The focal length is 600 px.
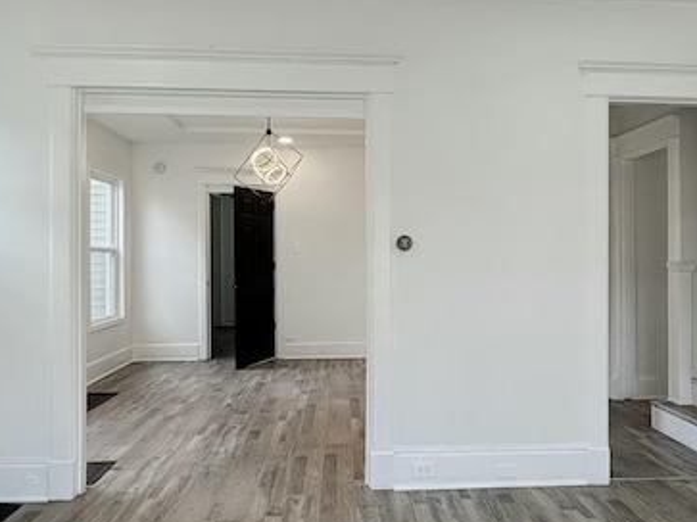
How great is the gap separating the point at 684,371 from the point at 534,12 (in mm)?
2913

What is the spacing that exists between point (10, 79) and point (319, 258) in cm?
482

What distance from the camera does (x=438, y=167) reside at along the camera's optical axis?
3.25m

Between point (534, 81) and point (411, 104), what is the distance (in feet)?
2.25

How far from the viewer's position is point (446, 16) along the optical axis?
3249 millimetres

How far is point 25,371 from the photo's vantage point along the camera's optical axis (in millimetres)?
3153

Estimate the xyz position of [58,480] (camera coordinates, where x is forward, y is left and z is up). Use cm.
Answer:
(314, 151, -115)

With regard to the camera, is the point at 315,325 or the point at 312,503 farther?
the point at 315,325

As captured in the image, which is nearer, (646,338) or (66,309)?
(66,309)

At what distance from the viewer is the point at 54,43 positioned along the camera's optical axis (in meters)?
3.18

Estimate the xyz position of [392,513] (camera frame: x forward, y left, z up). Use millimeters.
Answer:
(2920, -220, -1244)

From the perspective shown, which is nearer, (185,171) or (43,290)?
(43,290)

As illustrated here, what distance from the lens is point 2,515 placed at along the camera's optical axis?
116 inches

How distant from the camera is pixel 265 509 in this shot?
3.00 meters

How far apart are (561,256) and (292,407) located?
278 cm

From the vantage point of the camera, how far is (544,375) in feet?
10.7

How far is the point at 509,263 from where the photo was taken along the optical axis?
3256mm

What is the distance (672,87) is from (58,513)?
3919 millimetres

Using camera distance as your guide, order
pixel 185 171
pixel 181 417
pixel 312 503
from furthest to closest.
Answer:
1. pixel 185 171
2. pixel 181 417
3. pixel 312 503

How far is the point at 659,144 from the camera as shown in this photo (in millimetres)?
4716

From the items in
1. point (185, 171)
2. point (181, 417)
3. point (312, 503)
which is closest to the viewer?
point (312, 503)

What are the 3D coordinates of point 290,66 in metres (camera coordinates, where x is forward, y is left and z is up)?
(3.23, 0.30, 1.04)

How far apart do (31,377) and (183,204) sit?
4466 millimetres
